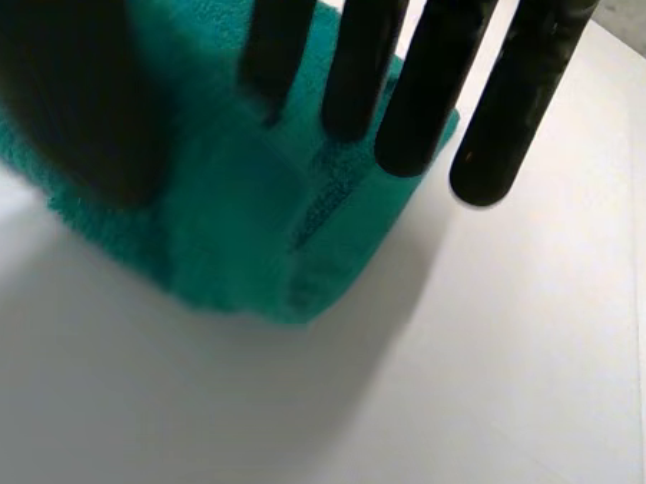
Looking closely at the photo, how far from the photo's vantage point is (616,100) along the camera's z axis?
41.7cm

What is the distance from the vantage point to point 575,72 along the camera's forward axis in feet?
1.35

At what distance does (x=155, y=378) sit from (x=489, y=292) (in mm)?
120

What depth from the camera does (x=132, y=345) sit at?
0.409ft

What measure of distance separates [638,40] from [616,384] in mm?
494

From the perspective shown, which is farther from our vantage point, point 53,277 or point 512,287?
point 512,287

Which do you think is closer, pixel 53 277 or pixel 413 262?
pixel 53 277

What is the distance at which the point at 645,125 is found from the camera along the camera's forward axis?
1.348ft

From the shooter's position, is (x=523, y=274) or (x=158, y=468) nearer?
(x=158, y=468)

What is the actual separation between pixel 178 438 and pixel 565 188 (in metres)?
0.22

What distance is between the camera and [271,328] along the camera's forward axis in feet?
0.47

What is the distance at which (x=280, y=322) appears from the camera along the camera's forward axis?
0.15 meters

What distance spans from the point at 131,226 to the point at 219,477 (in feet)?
0.20

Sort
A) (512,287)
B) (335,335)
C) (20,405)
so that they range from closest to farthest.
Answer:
(20,405)
(335,335)
(512,287)

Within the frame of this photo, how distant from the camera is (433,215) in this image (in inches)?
8.16

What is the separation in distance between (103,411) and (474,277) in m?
0.13

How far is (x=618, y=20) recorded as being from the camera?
564 mm

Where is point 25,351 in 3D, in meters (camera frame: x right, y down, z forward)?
(-0.060, 0.022, 0.113)

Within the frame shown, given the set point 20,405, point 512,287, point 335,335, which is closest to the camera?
point 20,405

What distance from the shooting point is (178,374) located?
126mm

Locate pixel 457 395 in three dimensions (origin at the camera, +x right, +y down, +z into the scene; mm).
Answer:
(38, 43, 164)

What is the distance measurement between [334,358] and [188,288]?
0.04m

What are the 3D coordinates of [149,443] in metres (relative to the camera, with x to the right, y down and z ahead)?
(-0.035, 0.041, 0.116)
